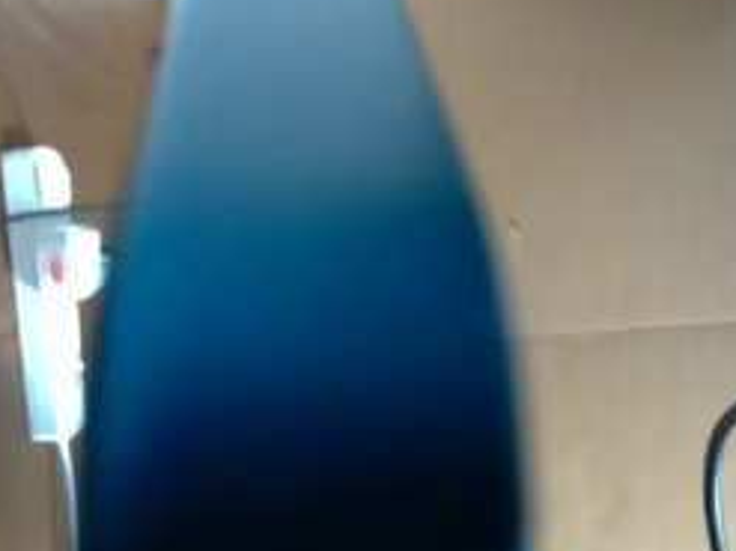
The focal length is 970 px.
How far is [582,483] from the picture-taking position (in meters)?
1.013

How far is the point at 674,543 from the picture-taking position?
1010mm

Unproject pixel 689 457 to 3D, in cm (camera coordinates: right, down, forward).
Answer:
(31.7, 18.2, 100.3)

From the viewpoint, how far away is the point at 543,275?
1.006 m

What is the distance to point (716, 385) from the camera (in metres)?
0.996

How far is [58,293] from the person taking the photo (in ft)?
2.086

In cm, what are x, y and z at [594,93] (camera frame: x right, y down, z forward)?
(22.0, -17.9, 99.4)

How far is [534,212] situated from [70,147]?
0.472 metres

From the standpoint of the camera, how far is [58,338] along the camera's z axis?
0.658 meters

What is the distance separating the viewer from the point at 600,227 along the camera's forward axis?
3.275 feet

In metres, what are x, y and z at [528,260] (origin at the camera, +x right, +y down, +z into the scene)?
(0.159, -0.015, 1.007)

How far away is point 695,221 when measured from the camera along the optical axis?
0.987m

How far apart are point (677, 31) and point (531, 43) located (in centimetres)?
13.7

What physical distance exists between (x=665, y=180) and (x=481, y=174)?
17.7 centimetres

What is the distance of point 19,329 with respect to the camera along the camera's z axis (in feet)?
2.134
